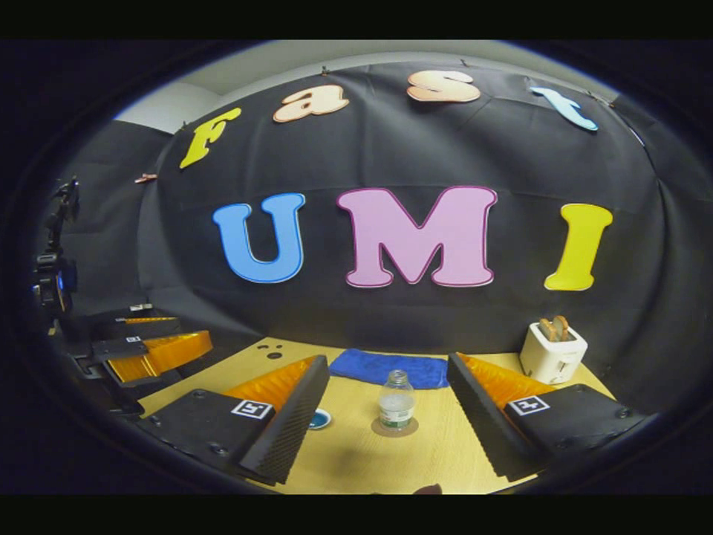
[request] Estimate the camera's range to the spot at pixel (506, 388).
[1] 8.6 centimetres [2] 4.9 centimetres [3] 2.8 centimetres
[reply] [1]
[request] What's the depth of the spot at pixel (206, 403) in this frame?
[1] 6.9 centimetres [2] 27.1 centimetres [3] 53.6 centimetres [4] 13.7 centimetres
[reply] [1]
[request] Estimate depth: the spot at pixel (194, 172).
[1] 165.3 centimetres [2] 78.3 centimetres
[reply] [2]
